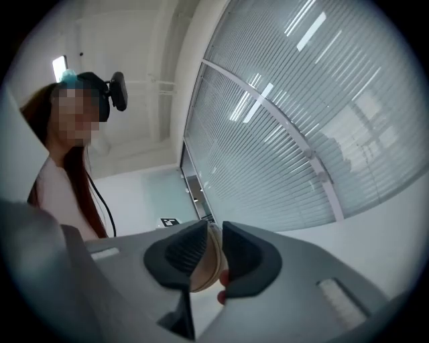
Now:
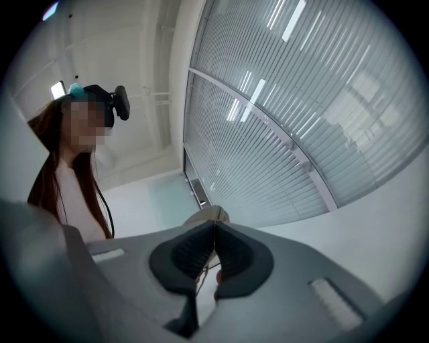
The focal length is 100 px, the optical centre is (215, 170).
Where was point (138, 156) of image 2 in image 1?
[134, 146]
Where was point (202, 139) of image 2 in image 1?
[205, 134]
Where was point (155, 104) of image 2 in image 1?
[158, 93]
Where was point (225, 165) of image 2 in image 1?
[229, 163]
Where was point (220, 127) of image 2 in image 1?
[227, 124]
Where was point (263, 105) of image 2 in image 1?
[280, 107]
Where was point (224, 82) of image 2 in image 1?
[239, 79]
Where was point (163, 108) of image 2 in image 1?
[167, 98]
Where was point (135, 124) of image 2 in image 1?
[134, 112]
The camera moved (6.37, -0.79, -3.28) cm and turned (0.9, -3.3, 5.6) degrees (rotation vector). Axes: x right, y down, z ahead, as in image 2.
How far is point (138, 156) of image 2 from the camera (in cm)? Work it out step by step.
Match in image 1: (134, 146)
Lens distortion: too large to triangulate
Depth ≈ 248.1 cm
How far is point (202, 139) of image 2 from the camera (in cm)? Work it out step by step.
Match in image 1: (205, 134)
Lens distortion: small
Corrected for the turn = (205, 134) rotated by (-0.9, 3.3, -5.6) degrees = (207, 137)
Parallax in x = 207 − 202 = 5 px, too small to triangulate
Depth ≈ 105.0 cm
